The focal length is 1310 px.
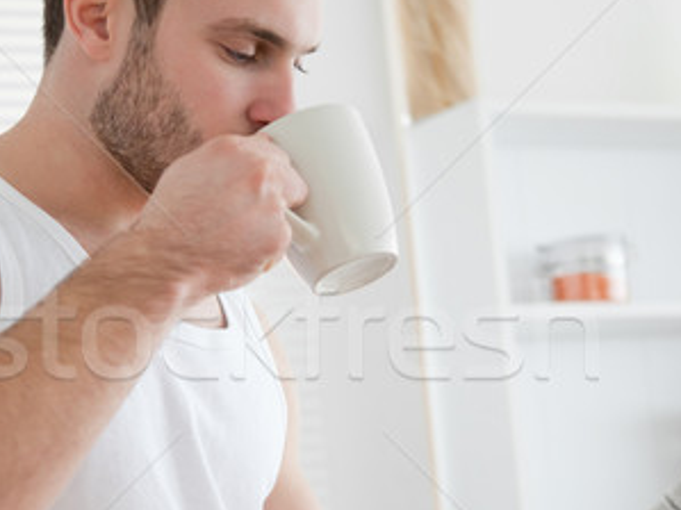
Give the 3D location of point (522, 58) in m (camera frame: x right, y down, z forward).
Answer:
(0.32, -0.34, 2.34)

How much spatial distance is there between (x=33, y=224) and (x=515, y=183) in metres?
1.49

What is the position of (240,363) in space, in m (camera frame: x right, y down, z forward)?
(-0.08, 0.08, 1.00)

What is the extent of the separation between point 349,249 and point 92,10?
0.99ft

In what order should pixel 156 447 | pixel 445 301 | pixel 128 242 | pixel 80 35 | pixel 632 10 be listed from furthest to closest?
pixel 632 10 > pixel 445 301 > pixel 80 35 > pixel 156 447 > pixel 128 242

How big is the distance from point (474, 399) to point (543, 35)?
2.38ft

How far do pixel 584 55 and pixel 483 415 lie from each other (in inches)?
29.3

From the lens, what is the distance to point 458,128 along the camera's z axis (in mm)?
2029

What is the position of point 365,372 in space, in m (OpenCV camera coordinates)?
(0.04, 0.19, 2.11)

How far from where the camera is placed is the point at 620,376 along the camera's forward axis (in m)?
2.29

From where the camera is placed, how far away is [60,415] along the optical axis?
2.20ft

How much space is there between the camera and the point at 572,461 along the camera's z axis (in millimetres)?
2227

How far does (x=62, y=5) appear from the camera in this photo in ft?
3.59

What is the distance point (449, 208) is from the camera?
206cm

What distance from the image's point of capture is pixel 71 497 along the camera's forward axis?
0.80m

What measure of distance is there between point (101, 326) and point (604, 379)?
1695 mm

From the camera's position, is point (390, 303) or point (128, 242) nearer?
point (128, 242)

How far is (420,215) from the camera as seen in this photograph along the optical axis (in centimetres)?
210

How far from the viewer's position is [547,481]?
2200 mm

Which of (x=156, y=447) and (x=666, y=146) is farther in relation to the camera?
(x=666, y=146)

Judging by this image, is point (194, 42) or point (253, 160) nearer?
point (253, 160)

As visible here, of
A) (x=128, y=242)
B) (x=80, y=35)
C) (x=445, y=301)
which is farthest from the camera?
(x=445, y=301)

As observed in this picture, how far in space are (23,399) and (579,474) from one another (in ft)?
5.55
